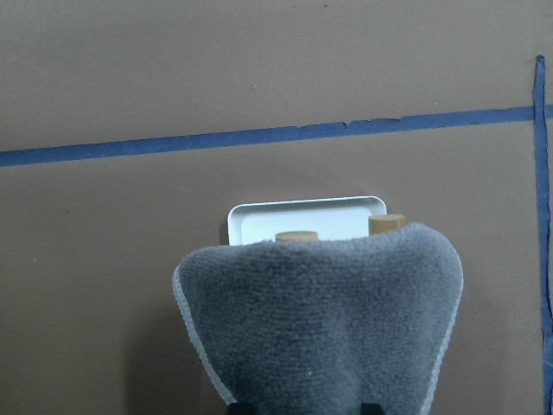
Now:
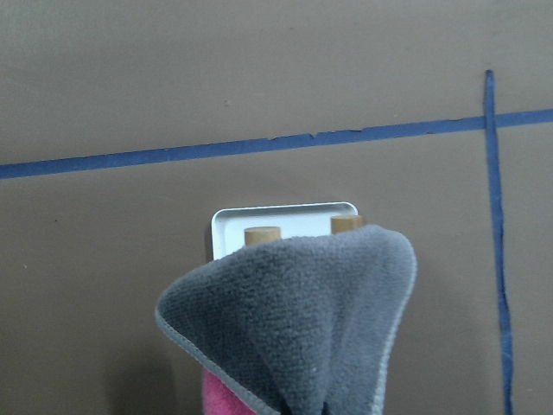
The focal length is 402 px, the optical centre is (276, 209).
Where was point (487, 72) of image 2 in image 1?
[538, 57]
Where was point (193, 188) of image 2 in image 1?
[215, 180]
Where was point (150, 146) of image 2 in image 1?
[170, 133]
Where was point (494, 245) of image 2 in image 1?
[539, 247]
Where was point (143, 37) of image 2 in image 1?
[164, 13]
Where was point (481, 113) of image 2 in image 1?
[530, 103]
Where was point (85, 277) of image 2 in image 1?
[98, 273]
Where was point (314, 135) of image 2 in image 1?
[348, 123]
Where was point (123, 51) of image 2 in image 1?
[141, 28]
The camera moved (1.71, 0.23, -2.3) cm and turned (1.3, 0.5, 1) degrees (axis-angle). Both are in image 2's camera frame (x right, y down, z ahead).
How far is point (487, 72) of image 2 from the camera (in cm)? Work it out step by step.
Match in image 1: (538, 57)
Lens distortion: small
Without the rotation = (538, 57) rotated by (-1.3, -0.5, -1) degrees = (528, 64)
Parallax in x = 528 − 487 = 41 px
Pixels from centre = 528 − 276 = 252 px
Depth = (focal length × move right − pixels from centre × move ahead) / parallax = (402 × 1.71 − 252 × (-2.3)) / 41 = (687.42 − (-579.6)) / 41 = 1267.02 / 41 = 30.9 cm
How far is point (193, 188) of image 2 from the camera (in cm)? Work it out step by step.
Match in image 1: (215, 180)
Lens distortion: small
Without the rotation = (215, 180) rotated by (-1.3, -0.5, -1) degrees = (211, 190)
Parallax in x = 211 − 193 = 18 px
Pixels from centre = 211 − 276 = -65 px
Depth = (focal length × move right − pixels from centre × move ahead) / parallax = (402 × 1.71 − (-65) × (-2.3)) / 18 = (687.42 − 149.5) / 18 = 537.92 / 18 = 29.9 cm
